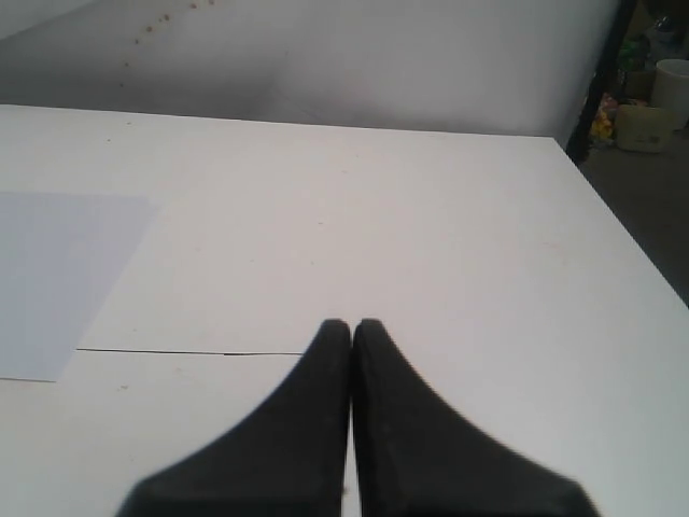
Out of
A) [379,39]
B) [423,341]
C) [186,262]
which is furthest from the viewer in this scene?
[379,39]

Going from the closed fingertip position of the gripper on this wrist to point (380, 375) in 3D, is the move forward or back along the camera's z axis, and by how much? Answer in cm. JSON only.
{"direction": "back", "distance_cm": 3.1}

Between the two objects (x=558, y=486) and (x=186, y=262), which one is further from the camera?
(x=186, y=262)

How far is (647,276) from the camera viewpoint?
460 mm

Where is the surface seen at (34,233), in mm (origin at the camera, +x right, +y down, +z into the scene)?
(-258, -3, 447)

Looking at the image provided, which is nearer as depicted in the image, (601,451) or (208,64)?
(601,451)

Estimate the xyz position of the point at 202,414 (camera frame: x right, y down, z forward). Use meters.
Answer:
(-0.082, 0.103, 0.312)

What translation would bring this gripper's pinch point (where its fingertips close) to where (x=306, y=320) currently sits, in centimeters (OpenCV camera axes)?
(-2.9, 2.7, 26.2)

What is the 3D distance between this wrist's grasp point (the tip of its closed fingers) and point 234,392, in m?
0.226

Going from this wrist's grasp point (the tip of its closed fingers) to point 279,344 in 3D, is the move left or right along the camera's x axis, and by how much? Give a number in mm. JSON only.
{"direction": "left", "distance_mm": 46}

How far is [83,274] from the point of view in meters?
0.408

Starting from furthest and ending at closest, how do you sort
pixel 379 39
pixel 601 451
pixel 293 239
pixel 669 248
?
pixel 669 248 > pixel 379 39 > pixel 293 239 > pixel 601 451

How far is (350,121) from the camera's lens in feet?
2.444

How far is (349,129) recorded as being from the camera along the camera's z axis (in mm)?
677

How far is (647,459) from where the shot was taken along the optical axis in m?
0.308

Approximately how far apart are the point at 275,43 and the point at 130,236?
35.8cm

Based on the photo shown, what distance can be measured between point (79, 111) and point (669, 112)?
280.9cm

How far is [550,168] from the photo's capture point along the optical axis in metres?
0.624

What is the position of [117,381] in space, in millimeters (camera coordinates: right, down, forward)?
(-138, 89, 327)

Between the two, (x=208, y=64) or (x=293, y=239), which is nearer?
(x=293, y=239)

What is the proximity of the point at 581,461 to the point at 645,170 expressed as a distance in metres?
2.490

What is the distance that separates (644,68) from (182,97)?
10.209 ft

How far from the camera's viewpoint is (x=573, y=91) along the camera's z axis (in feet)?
2.363

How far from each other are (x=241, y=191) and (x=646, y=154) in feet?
8.534

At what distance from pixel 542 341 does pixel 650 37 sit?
12.505 ft

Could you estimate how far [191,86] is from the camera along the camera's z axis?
0.727 m

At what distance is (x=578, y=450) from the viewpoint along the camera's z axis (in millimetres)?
310
